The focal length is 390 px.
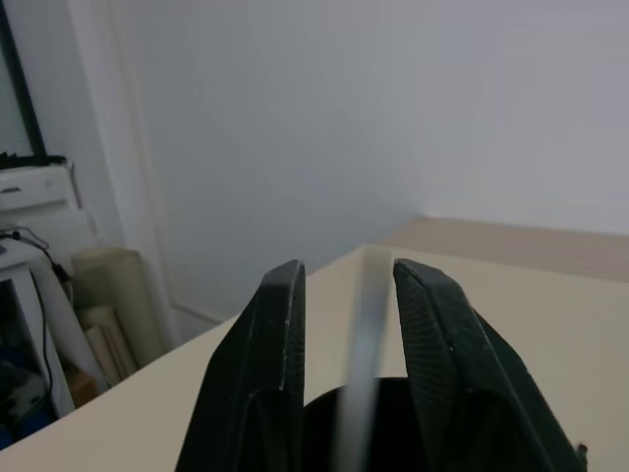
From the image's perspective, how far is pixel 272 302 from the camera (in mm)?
74

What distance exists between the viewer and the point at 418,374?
7.8 centimetres

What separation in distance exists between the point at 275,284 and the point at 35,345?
116.1 cm

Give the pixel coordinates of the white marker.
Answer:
(362,354)

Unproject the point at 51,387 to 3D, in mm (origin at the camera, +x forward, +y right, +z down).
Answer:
(1024, -705, 403)

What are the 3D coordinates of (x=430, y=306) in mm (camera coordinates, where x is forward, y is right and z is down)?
(72, 22, 13)

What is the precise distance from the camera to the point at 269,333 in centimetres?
6.7

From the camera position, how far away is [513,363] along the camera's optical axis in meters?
0.062

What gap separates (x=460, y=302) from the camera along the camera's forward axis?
72mm

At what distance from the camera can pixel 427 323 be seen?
72mm

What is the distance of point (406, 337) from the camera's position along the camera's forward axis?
3.48 inches

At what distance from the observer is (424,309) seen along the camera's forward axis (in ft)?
0.244
